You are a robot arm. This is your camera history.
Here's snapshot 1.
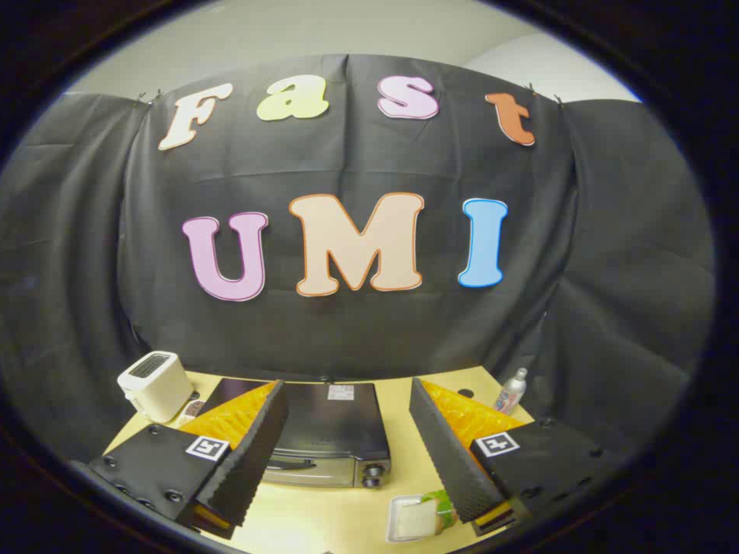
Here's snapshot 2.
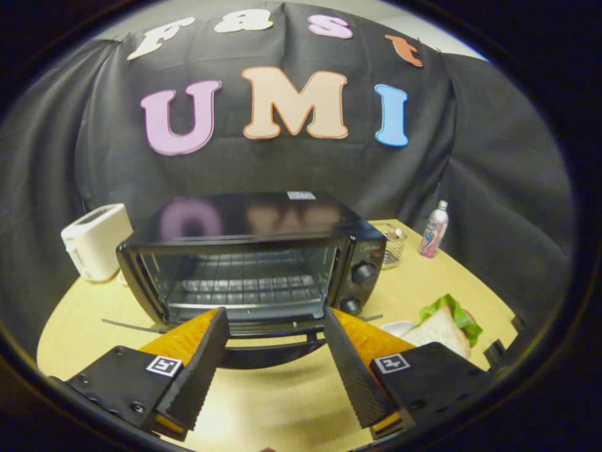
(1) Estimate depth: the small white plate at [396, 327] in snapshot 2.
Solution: 10 inches
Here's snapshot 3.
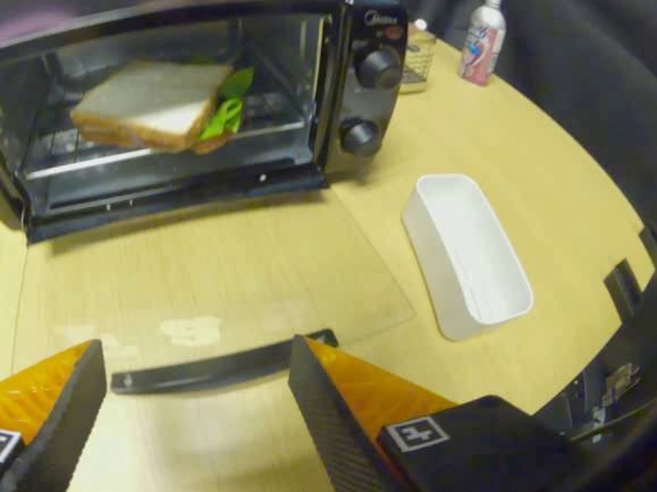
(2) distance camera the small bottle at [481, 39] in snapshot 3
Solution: 19 inches
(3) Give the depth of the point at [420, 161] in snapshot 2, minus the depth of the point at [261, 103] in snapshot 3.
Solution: 17 inches
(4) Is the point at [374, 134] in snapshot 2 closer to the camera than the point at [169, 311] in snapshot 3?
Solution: No
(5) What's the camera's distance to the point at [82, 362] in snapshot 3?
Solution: 4 inches
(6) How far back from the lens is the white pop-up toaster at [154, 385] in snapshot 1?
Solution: 15 inches
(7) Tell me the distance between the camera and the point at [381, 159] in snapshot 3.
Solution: 16 inches
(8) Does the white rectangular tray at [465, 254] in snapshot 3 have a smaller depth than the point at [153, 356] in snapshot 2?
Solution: No
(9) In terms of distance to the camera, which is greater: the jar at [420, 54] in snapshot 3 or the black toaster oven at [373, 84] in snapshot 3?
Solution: The jar
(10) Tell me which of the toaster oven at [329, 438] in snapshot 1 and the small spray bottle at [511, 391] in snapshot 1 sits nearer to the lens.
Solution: The toaster oven
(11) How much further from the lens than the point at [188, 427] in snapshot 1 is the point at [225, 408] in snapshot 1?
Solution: 1 inch
